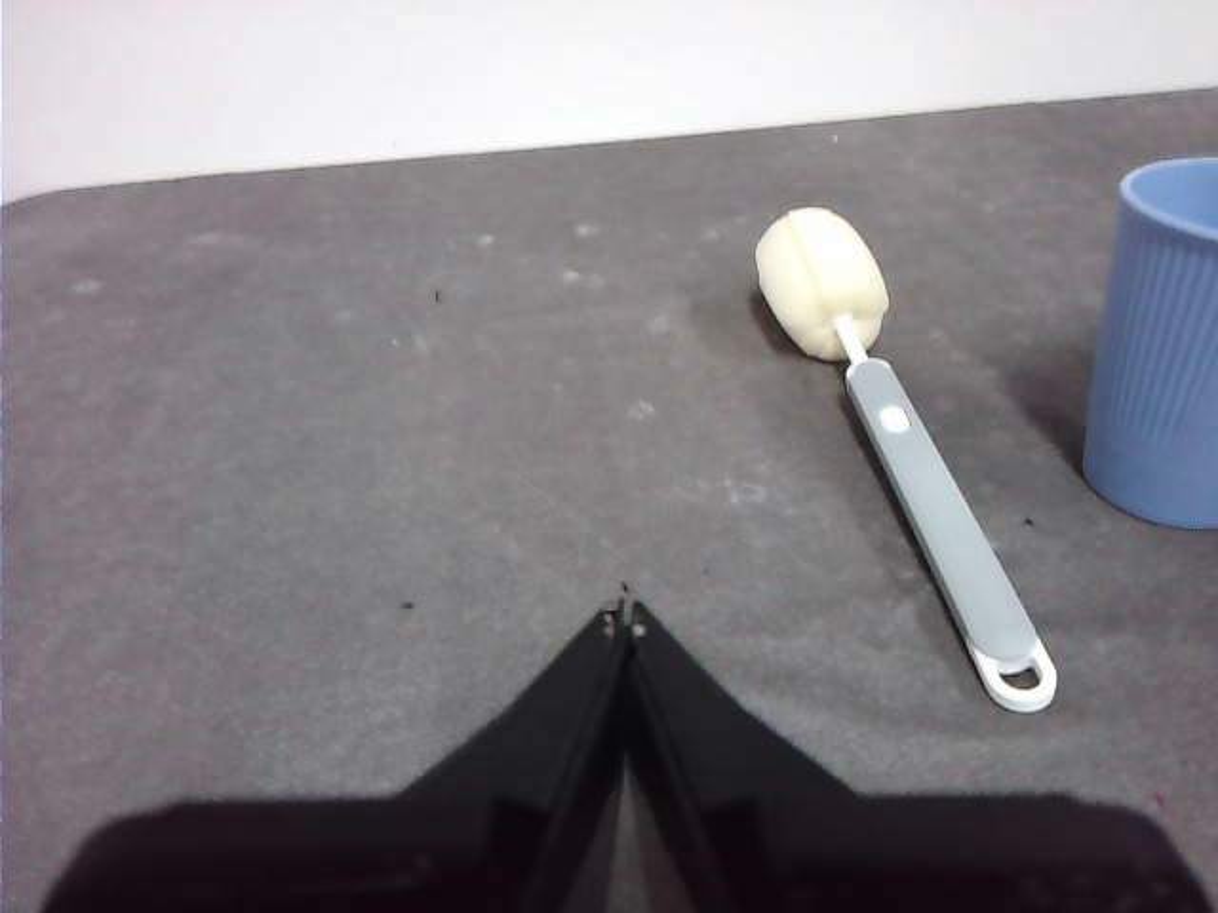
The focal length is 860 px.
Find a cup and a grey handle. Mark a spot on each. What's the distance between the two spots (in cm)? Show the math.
Cup: pixel (1152, 413), depth ≈ 28.3 cm
Grey handle: pixel (996, 626), depth ≈ 25.2 cm
Offset across the image ≈ 9.0 cm
Depth offset = 28.3 − 25.2 = 3.1 cm
Total distance = √(offset across the image² + depth offset²) = √(9.0² + 3.1²) = 9.5 cm
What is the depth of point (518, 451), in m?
0.355
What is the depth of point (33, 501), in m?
0.339
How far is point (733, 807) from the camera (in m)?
0.065
